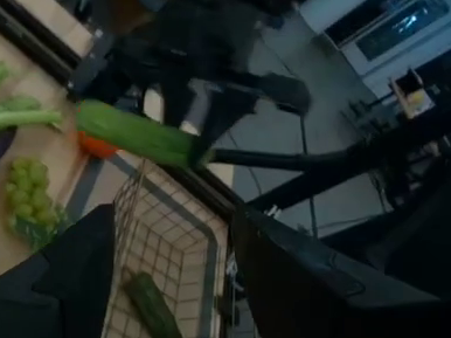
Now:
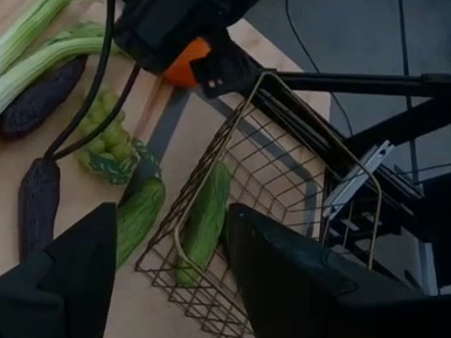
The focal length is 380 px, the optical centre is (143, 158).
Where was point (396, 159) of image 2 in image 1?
[298, 218]
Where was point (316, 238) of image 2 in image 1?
[220, 293]
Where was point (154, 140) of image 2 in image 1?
[71, 205]
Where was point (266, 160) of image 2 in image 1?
[174, 223]
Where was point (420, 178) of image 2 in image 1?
[319, 235]
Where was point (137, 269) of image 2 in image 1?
hidden
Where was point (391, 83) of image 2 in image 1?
[275, 159]
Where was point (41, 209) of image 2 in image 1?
out of view
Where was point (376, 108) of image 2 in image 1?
[281, 172]
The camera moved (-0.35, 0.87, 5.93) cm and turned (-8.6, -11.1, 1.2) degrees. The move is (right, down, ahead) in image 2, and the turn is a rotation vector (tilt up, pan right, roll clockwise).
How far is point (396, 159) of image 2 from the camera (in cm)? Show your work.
Match in image 1: (298, 218)
Lens distortion: small
With the camera's turn undone = (298, 218) rotated by (8.6, 11.1, -1.2) degrees = (391, 159)
Parallax in x = 391 - 396 = -5 px, too small to triangulate
Estimated depth ≈ 269.2 cm
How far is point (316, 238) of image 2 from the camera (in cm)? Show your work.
Match in image 1: (220, 293)
Lens distortion: small
With the camera's turn undone = (220, 293) rotated by (8.6, 11.1, -1.2) degrees = (298, 235)
Parallax in x = 298 - 316 = -18 px
Pixels from centre = 298 - 143 = 155 px
Depth = (focal length · move right - pixels from centre · move ahead) / parallax = (380 · (-0.35) - 155 · 5.93) / (-18) = (-133 - 919.15) / (-18) = -1052.15 / (-18) = 58.5 cm
